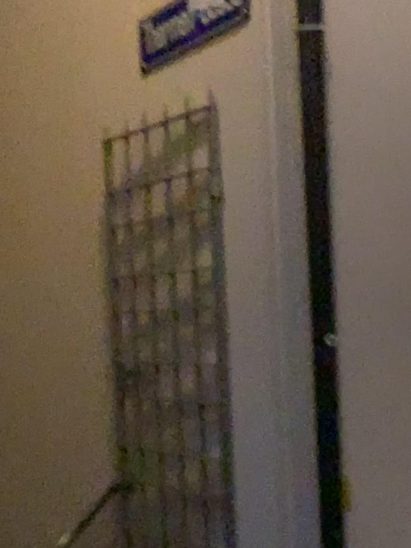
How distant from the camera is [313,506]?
11.5ft

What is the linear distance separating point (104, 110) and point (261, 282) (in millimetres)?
1426

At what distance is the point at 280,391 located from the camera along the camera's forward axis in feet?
11.7

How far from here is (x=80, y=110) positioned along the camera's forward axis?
4.78 metres

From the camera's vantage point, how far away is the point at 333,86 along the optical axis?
3844 mm

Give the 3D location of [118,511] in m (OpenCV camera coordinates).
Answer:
(-0.40, 1.08, 4.60)

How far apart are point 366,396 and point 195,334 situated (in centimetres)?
71

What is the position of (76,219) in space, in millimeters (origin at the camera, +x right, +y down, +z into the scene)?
(-630, -258, 5006)

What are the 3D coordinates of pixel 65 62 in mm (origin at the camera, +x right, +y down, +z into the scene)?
(-641, -968, 4814)

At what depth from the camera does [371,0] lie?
4044mm

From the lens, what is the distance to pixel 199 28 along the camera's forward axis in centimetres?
389

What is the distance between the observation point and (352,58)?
12.9 feet

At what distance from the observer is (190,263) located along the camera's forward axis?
4.00 m

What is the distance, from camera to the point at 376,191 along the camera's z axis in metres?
4.04
